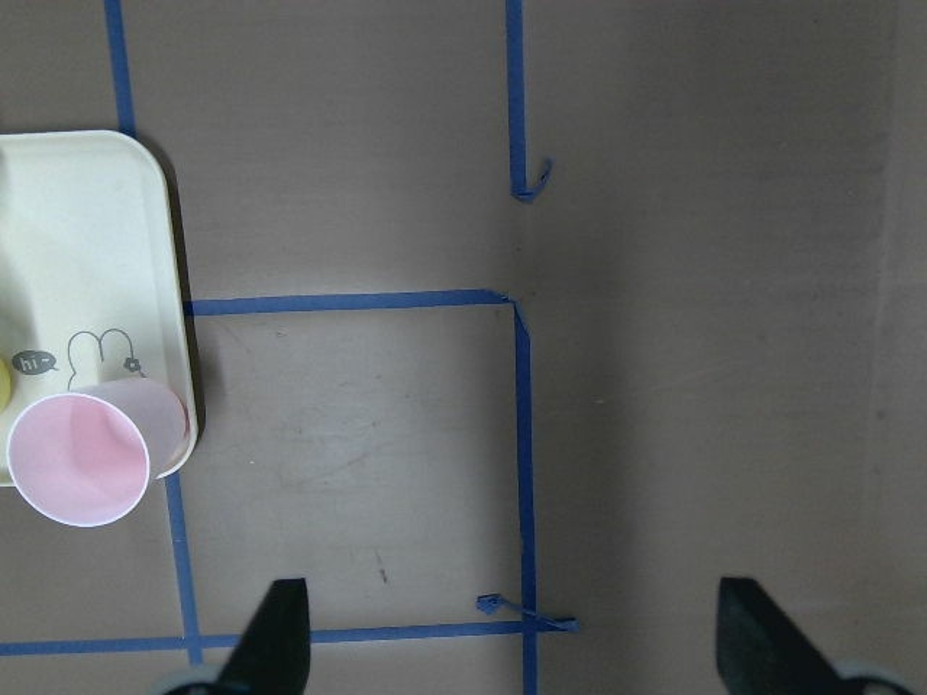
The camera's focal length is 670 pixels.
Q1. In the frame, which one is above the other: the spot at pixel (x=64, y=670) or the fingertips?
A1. the fingertips

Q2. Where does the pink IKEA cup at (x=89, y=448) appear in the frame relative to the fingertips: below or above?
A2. above

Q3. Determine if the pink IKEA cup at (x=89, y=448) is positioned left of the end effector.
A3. yes

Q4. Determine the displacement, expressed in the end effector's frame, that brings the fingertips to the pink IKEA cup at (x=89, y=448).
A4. 253mm to the left / 34mm down / 259mm forward

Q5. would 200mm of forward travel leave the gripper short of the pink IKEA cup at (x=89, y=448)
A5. yes

